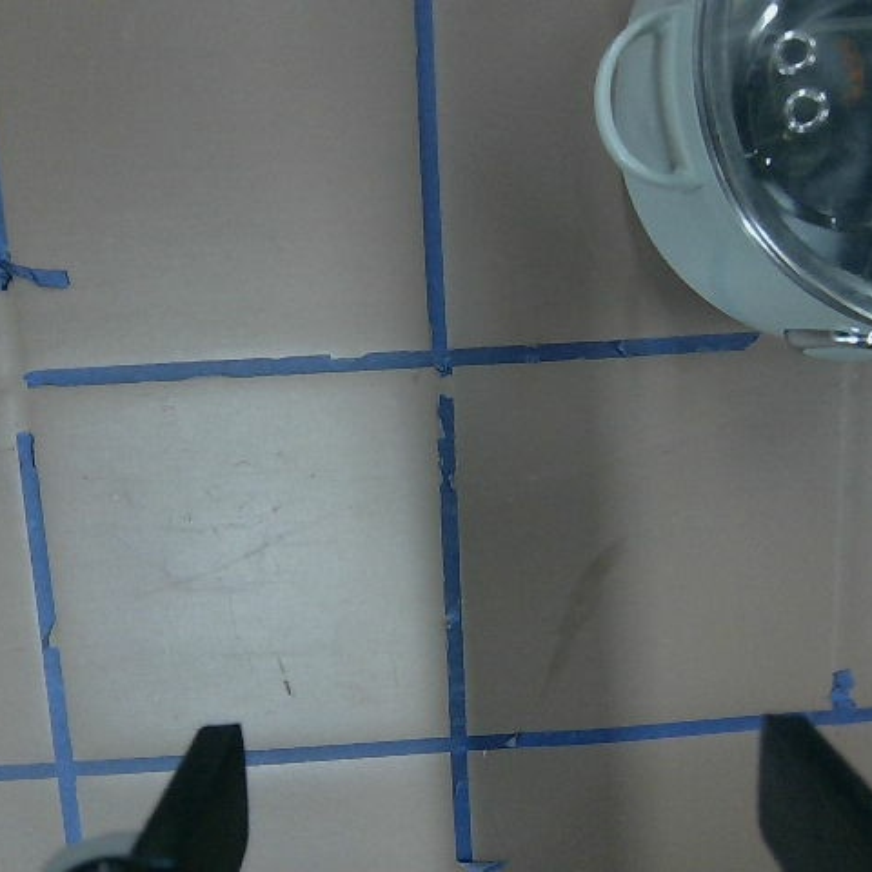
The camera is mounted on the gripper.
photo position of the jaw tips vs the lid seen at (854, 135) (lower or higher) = lower
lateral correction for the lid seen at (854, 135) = right: 7.9in
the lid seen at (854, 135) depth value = 16.5in
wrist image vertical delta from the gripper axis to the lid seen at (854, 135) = up: 7.1in
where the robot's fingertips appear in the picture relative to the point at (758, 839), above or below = above
